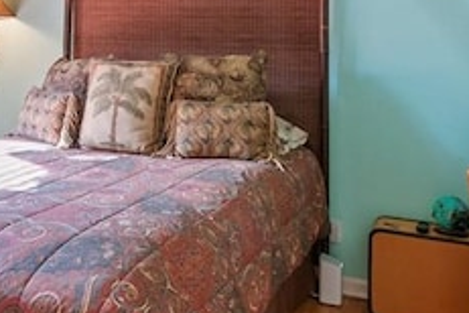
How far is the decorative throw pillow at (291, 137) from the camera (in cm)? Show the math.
Edge pixels: (281, 116), (281, 154)
Actual span ≈ 20.2 cm
Apparent span = 154 − 116 = 38 px
Focal length ≈ 600 px
Distance from the camera = focal length × actual span ÷ apparent span = 600 × 20.2 ÷ 38 = 318.9 cm
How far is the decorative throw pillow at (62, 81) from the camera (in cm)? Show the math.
Edge pixels: (42, 81), (87, 81)
Actual span ≈ 27.0 cm
Apparent span = 87 − 42 = 45 px
Distance from the camera = focal length × actual span ÷ apparent span = 600 × 27.0 ÷ 45 = 360.0 cm
